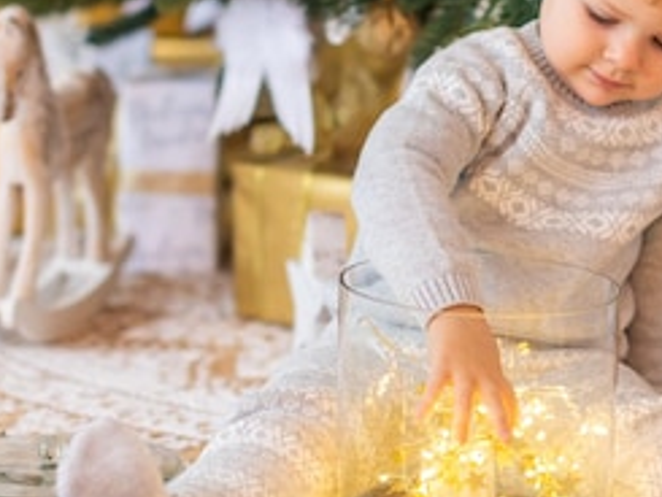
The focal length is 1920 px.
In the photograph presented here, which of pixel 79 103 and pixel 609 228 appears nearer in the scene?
pixel 609 228

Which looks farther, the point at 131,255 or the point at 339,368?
the point at 131,255

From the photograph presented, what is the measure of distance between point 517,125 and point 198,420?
34 cm

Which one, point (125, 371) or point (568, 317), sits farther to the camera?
point (125, 371)

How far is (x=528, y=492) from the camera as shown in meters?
1.13

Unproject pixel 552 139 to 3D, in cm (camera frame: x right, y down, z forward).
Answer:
(15, -7, 126)

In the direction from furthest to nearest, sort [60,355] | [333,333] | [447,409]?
[60,355], [333,333], [447,409]

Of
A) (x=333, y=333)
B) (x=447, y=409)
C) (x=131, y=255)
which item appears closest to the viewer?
(x=447, y=409)

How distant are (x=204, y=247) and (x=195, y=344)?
0.27m

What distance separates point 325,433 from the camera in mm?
1181

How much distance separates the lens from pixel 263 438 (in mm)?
1153

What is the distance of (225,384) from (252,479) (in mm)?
412

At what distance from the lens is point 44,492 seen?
1190mm

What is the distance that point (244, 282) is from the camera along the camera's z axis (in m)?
1.73

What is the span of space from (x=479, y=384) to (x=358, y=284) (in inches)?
6.4

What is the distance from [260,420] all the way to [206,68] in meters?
0.78

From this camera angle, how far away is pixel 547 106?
1255 mm

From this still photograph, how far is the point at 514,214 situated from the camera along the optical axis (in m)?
1.28

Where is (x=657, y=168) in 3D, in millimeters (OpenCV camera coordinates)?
(224, -54, 1300)

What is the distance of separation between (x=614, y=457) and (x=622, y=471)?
0.4 inches

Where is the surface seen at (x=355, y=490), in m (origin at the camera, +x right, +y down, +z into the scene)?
(0.01, 0.14, 1.14)

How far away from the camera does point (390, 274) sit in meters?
1.12

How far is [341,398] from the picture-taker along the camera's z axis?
1.15m
